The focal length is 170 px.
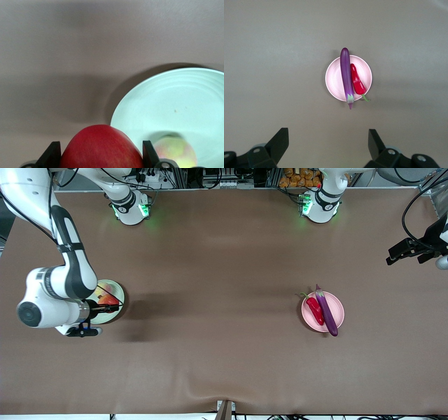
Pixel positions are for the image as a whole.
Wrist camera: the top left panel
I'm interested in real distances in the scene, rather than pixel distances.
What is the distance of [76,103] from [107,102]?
0.052m

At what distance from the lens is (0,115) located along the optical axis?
306mm

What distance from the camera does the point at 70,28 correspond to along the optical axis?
0.746 ft

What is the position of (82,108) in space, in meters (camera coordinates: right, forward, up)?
(-0.050, 0.282, -0.041)

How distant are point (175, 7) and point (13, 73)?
0.256m

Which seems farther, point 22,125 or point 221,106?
point 22,125

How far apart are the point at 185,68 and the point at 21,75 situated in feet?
0.813

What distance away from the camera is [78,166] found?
4.73 inches

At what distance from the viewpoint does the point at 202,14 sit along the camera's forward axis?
20.4 centimetres

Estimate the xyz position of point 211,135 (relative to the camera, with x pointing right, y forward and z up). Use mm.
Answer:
(165, 273, -86)

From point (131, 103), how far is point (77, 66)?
99 millimetres

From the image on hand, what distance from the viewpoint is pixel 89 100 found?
0.274 meters

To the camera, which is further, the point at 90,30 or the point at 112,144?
the point at 90,30

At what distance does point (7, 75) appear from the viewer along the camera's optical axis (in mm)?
268

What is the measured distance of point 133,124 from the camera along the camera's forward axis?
0.277 metres

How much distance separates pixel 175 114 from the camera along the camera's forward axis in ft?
0.864

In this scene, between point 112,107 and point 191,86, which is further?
point 112,107
